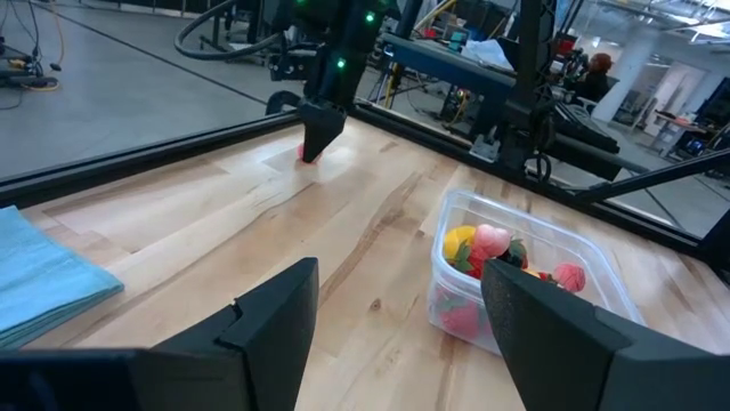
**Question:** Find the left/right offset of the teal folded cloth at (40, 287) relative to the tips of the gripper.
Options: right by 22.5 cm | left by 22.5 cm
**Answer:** left by 22.5 cm

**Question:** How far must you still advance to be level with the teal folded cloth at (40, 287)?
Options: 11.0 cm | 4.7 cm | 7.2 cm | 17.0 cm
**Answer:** 11.0 cm

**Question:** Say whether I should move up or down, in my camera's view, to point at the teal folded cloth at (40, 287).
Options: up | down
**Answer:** down

